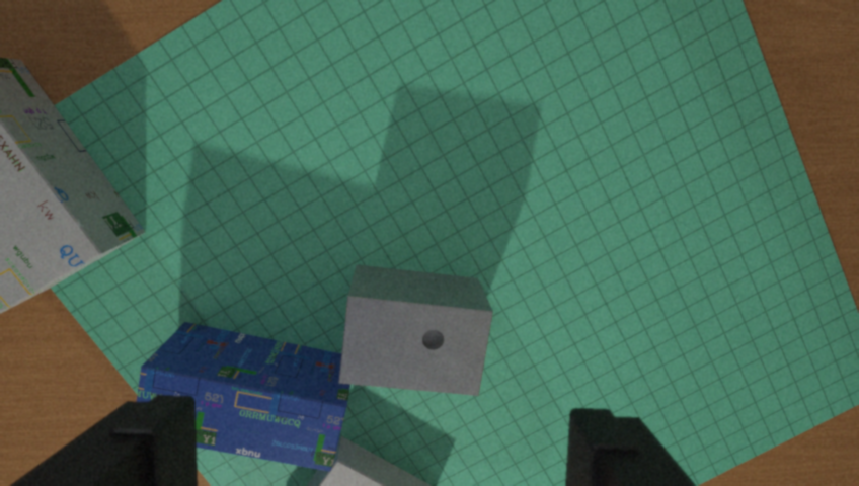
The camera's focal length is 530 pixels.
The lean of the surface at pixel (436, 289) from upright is 0°.
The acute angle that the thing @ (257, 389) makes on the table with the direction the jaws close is 13°.
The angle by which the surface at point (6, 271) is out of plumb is 90°.
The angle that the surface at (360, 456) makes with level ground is 90°.
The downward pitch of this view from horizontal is 75°.
